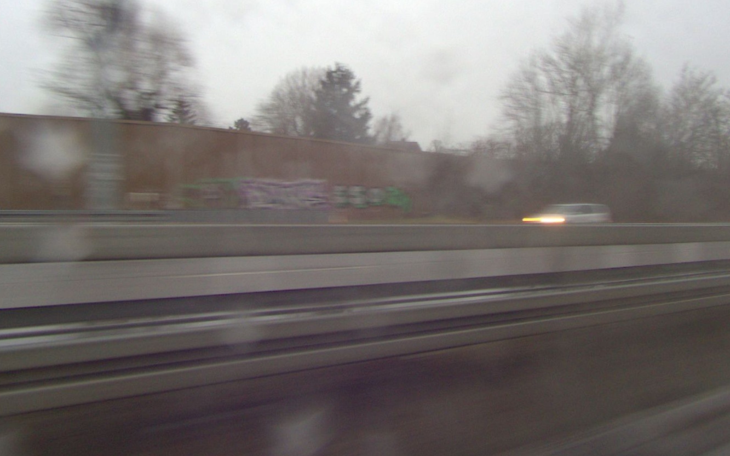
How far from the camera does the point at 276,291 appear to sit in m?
3.87

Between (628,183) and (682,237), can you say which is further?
(628,183)

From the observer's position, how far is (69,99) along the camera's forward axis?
96.3ft

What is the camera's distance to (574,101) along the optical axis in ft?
131

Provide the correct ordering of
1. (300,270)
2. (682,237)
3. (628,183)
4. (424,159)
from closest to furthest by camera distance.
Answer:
(300,270) < (682,237) < (424,159) < (628,183)

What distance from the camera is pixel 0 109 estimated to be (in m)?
24.1

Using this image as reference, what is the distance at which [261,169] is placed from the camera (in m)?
30.4

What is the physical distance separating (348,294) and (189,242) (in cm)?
160

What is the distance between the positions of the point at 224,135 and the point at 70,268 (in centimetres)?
2742

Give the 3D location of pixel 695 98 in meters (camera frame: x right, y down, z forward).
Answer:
(26.90, -10.23, 46.12)

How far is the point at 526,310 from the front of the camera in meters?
4.40

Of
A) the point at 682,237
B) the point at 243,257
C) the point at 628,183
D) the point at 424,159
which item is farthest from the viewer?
the point at 628,183

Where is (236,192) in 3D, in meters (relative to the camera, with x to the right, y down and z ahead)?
(-7.21, -1.88, 29.58)

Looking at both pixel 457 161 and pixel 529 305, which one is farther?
pixel 457 161

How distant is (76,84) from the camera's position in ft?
90.7

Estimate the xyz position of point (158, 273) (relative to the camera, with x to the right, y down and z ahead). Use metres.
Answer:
(-1.12, 0.24, 2.85)

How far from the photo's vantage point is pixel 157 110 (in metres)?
29.7

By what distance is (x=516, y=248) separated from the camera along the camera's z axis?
15.2 feet

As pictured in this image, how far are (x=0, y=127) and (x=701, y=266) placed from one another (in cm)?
2805

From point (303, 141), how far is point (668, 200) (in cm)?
2987

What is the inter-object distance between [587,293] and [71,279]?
394 centimetres

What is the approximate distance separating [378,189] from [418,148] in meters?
4.71
